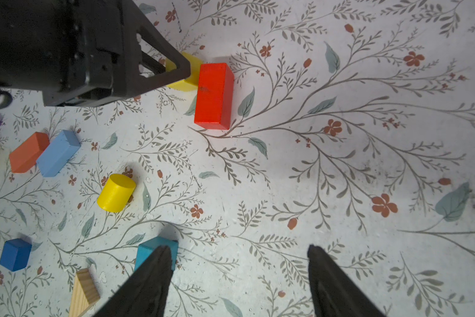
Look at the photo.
If a vertical line is drawn on the image halfway between the blue cube at column 15, row 255 and the yellow cylinder at column 118, row 189, is the yellow cylinder at column 118, row 189 to its left or right? Format: JSON -> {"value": "right"}
If a loop walks image rows from top to bottom, which of the blue cube at column 15, row 255 or the yellow cylinder at column 118, row 189 does it hit first? Format: JSON -> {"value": "the yellow cylinder"}
Hand placement for shoving the blue cube at column 15, row 255 away from the gripper: right or left side of it, from the camera's view? Format: JSON -> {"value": "right"}
Which half of the photo would you search to find the yellow cylinder at column 118, row 189, right or left? Format: JSON -> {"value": "left"}
